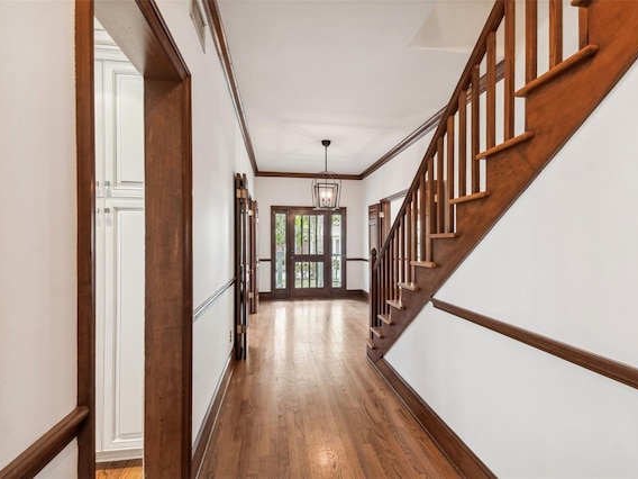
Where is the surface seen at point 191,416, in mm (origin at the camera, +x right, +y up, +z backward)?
(-617, -861, -1733)

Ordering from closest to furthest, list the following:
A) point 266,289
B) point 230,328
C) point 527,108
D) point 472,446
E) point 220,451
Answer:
point 527,108 < point 472,446 < point 220,451 < point 230,328 < point 266,289

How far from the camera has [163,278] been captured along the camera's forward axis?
5.34ft

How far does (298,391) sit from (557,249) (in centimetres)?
228

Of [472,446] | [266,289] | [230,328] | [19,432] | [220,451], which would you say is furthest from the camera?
[266,289]

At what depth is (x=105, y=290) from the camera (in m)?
1.91

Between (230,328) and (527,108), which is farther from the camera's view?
(230,328)

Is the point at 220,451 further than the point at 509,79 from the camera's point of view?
Yes

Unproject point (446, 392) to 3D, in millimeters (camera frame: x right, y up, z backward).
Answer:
(757, -907, -2056)

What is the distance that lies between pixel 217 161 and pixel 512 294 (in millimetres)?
2065

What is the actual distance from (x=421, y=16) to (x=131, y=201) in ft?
6.98

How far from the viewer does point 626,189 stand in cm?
99

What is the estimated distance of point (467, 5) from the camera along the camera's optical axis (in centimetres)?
224

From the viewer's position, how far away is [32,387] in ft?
2.26

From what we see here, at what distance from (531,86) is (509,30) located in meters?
0.34

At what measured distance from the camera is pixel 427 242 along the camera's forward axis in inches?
90.0

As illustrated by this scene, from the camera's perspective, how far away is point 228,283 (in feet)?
10.4

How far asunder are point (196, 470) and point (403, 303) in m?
1.70

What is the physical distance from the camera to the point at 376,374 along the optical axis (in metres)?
3.20

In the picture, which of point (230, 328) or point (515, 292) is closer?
point (515, 292)

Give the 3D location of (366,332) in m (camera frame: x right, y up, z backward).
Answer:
(0.65, -1.25, -4.72)

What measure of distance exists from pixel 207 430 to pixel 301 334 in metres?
2.51

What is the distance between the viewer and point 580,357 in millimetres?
1124
